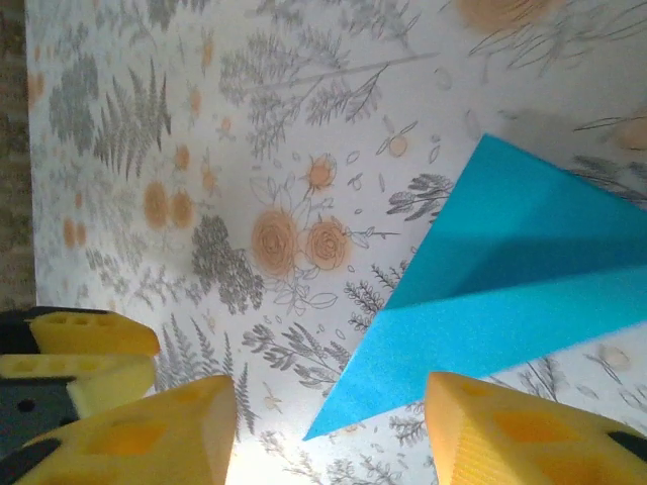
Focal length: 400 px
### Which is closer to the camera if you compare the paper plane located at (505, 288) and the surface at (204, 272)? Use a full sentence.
The nearer to the camera, of the paper plane located at (505, 288) and the surface at (204, 272), is the paper plane located at (505, 288).

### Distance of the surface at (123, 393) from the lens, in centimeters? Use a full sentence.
The distance from the camera to the surface at (123, 393) is 18.0cm.

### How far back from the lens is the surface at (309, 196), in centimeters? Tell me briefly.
The depth of the surface at (309, 196) is 22.1cm.

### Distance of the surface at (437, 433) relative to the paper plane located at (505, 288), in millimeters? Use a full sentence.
The straight-line distance between the paper plane located at (505, 288) and the surface at (437, 433) is 80mm.

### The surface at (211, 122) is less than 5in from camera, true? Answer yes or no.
no

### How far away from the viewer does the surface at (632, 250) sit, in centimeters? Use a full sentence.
Along the camera's viewing axis, the surface at (632, 250) is 12.6cm out.

